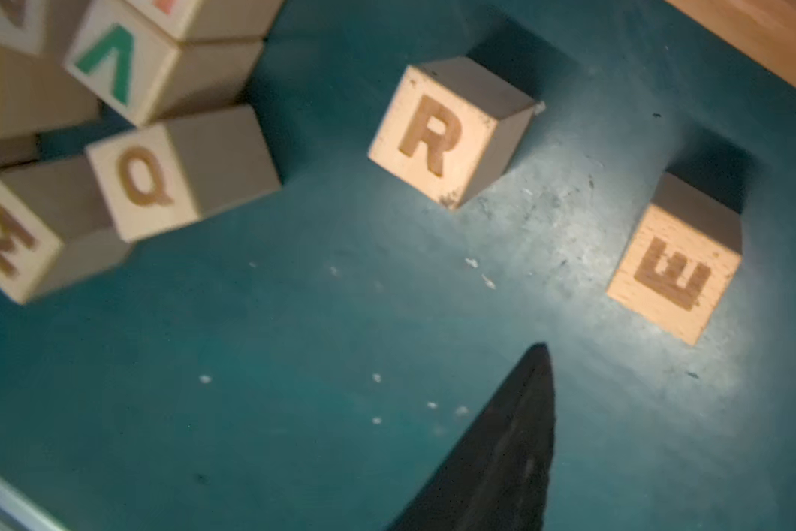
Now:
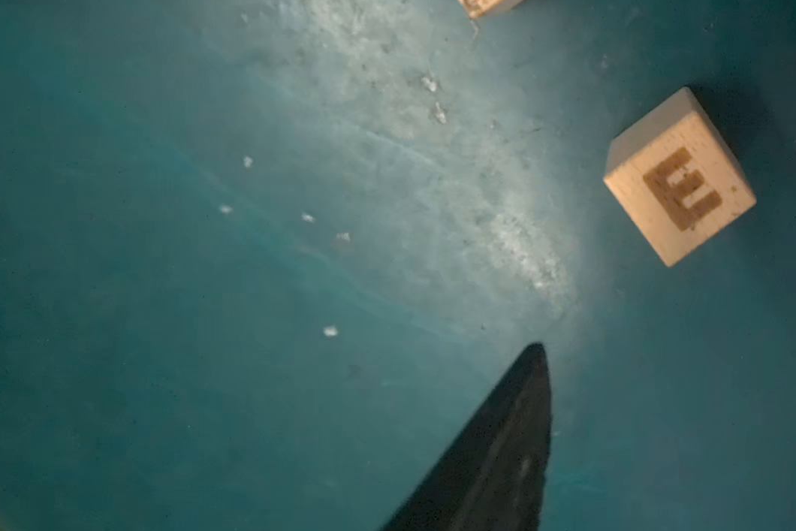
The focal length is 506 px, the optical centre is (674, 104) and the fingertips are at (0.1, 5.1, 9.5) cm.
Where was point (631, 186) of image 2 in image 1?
[628, 289]
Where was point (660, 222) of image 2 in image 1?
[667, 310]
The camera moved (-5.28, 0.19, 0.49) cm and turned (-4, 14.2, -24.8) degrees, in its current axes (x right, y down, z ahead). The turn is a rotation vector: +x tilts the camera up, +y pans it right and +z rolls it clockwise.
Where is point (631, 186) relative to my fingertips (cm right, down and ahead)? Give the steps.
Match in image 1: (628, 289)
Lens distortion: small
Corrected for the turn = (628, 289) rotated by (4, -14.2, 24.8) degrees = (430, 197)
Parallax in x = 430 − 631 = -201 px
Pixels from centre = 430 − 674 = -244 px
Depth = (focal length × move right − pixels from centre × move ahead) ÷ parallax = (506 × (-5.28) − (-244) × 0.49) ÷ (-201) = (-2671.68 − (-119.56)) ÷ (-201) = -2552.12 ÷ (-201) = 12.7 cm
Right of the camera ≈ -1.1 cm
Down from the camera ≈ 1.9 cm
From the fingertips = (right, down, depth) − fingertips = (-1.1, 1.9, 12.7) − (0.1, 5.1, 9.5) = (-1.2, -3.2, 3.2) cm
Between the fingers? no
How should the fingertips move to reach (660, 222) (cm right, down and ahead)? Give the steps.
Match in image 1: (667, 310)
Lens distortion: small
Corrected for the turn = (667, 310) rotated by (4, -14.2, 24.8) degrees = (462, 231)
Parallax in x = 462 − 660 = -198 px
Pixels from centre = 462 − 674 = -212 px
Depth = (focal length × move right − pixels from centre × move ahead) ÷ parallax = (506 × (-5.28) − (-212) × 0.49) ÷ (-198) = (-2671.68 − (-103.88)) ÷ (-198) = -2567.8 ÷ (-198) = 13.0 cm
Right of the camera ≈ -0.4 cm
Down from the camera ≈ 2.8 cm
From the fingertips = (right, down, depth) − fingertips = (-0.4, 2.8, 13.0) − (0.1, 5.1, 9.5) = (-0.5, -2.3, 3.5) cm
Between the fingers? no
